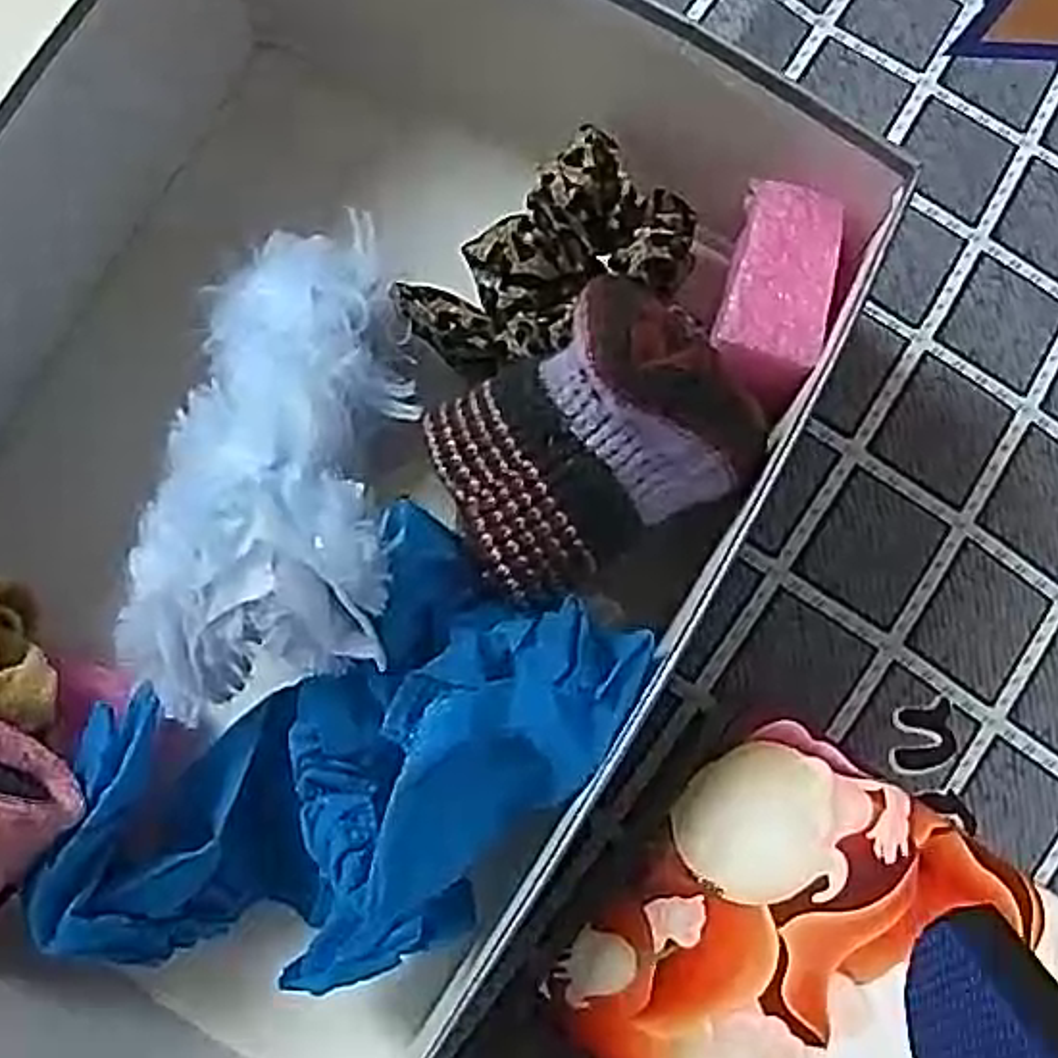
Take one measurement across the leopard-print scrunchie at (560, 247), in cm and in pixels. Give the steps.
True size: about 7.2 cm
Edges: (449, 366), (650, 190)
Size in the image = sqrt((650 - 449)^2 + (366 - 190)^2) = 267 px
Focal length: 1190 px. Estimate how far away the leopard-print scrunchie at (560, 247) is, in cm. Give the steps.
Depth = focal length * true size / size in the image = 1190 * 7.2 / 267 = 32.1 cm
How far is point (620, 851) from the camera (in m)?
0.256
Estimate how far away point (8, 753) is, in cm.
27.2
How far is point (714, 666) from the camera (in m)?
0.320
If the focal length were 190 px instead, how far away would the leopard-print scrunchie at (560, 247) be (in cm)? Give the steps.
Depth = focal length * true size / size in the image = 190 * 7.2 / 267 = 5.1 cm
